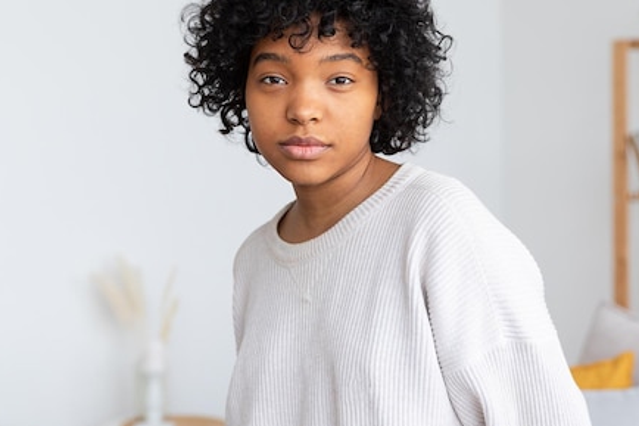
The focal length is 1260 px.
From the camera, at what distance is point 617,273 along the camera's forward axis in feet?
14.0

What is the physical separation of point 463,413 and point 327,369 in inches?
5.7

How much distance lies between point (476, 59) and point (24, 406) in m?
2.32

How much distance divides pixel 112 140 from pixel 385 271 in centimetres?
300

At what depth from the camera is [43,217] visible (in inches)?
159

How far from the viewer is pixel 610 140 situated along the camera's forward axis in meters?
4.77

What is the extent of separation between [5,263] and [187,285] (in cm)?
68

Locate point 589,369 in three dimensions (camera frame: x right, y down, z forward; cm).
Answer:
(55, 32, 258)

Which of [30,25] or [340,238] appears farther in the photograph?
[30,25]

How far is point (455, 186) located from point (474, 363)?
0.18m

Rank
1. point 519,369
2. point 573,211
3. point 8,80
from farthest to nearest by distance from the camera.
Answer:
point 573,211 > point 8,80 > point 519,369

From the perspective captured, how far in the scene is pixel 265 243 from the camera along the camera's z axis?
4.86 feet

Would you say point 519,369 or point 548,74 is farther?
point 548,74

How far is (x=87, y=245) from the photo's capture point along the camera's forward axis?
4119 millimetres

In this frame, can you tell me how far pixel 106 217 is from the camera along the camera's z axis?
416 centimetres

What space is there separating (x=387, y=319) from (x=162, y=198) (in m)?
3.10

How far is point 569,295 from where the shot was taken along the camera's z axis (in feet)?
16.3

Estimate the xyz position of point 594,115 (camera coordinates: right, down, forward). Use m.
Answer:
(1.04, -0.37, 4.84)

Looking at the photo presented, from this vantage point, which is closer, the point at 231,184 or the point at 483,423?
the point at 483,423

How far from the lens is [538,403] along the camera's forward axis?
127 cm

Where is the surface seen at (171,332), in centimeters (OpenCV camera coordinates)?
(-51, 41, 435)

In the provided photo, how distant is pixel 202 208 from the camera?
4.38 metres

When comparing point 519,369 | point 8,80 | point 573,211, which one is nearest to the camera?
point 519,369
